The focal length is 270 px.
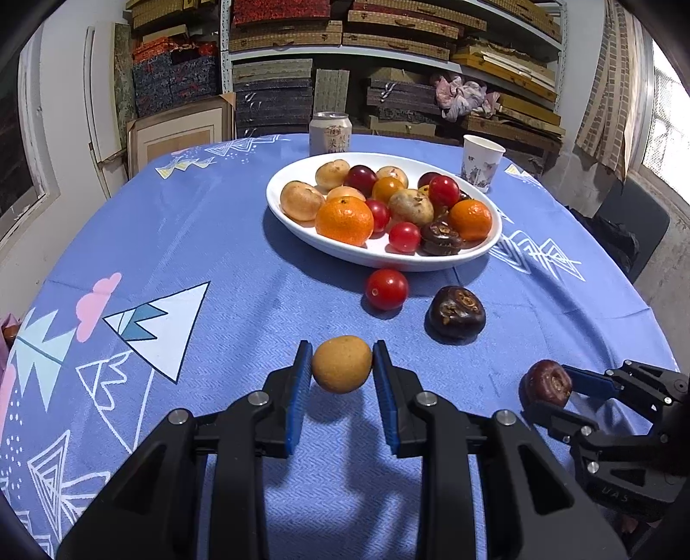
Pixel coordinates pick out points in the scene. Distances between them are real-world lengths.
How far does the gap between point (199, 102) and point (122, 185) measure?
640mm

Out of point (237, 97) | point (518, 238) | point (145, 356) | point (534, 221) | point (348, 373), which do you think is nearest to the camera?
point (348, 373)

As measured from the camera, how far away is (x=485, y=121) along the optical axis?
3.316ft

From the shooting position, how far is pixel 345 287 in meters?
0.21

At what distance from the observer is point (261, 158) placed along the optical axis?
16.54 inches

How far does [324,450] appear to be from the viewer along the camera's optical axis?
0.400 feet

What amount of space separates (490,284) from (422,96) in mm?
1294

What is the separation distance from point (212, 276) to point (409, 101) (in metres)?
1.33

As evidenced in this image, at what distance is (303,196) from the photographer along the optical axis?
0.23 metres

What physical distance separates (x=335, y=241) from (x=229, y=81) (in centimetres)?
134.1

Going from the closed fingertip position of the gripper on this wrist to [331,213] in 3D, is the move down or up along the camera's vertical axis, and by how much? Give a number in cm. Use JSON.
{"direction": "up", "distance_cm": 8.9}

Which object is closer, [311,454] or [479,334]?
[311,454]

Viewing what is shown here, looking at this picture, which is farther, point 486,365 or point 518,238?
point 518,238

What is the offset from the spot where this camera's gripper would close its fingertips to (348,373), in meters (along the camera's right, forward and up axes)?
(0.003, -0.026, -0.002)

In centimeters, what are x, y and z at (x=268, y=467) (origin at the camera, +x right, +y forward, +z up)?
(-3.8, 11.2, -9.7)

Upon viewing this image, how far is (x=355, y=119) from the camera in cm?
126.4

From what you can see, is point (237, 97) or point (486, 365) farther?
point (237, 97)

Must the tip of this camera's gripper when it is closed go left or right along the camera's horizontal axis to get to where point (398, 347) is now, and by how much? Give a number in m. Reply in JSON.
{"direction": "right", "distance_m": 0.039}

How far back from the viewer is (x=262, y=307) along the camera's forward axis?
19.1cm

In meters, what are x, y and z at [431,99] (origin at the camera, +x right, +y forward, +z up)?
(0.463, 1.058, 0.942)

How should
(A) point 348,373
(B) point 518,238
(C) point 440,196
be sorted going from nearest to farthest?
1. (A) point 348,373
2. (C) point 440,196
3. (B) point 518,238

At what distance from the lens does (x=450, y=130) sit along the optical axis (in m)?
1.17

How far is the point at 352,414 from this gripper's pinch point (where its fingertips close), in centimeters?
4.0

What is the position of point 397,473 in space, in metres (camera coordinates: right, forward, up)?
(0.030, 0.112, -0.101)

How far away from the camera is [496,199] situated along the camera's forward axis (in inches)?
14.50

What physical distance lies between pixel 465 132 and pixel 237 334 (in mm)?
1465

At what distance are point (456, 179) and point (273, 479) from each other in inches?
14.98
